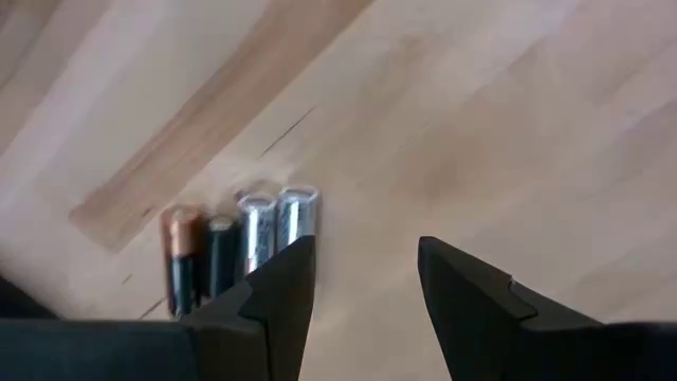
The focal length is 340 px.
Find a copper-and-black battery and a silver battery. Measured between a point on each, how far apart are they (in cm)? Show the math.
Copper-and-black battery: pixel (182, 221), depth: about 12.7 cm
Silver battery: pixel (299, 197), depth: about 12.9 cm
Offset across the image: about 4.5 cm
Depth offset = 12.9 - 12.7 = 0.2 cm
Straight-line distance = sqrt(offset across the image^2 + depth offset^2) = sqrt(4.5^2 + 0.2^2) = 4.5 cm
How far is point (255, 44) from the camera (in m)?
0.112
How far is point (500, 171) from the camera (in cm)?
12.2
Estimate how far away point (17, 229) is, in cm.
14.5
